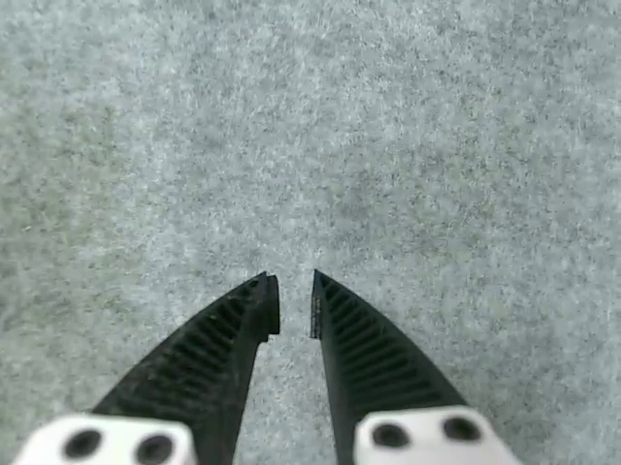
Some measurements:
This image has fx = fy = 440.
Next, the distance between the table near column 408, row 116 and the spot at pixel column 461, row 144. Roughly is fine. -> A string stretched from the table near column 408, row 116 to the spot at pixel column 461, row 144 would measure 1 inch.
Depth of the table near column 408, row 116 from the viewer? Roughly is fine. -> From the lens, the table near column 408, row 116 is about 7 inches away.
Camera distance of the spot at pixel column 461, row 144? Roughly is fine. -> Relative to the camera, the spot at pixel column 461, row 144 sits at a depth of 7 inches.
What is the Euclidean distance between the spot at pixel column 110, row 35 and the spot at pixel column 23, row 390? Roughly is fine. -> The distance of the spot at pixel column 110, row 35 from the spot at pixel column 23, row 390 is about 5 inches.
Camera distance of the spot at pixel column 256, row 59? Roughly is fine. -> The camera's distance to the spot at pixel column 256, row 59 comes out to 7 inches.
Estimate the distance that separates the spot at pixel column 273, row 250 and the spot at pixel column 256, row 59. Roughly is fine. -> The spot at pixel column 273, row 250 and the spot at pixel column 256, row 59 are 3 inches apart.
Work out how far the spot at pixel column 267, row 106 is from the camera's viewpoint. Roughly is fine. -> Relative to the camera, the spot at pixel column 267, row 106 sits at a depth of 7 inches.
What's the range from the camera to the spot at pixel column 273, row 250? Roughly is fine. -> The depth of the spot at pixel column 273, row 250 is 7 inches.
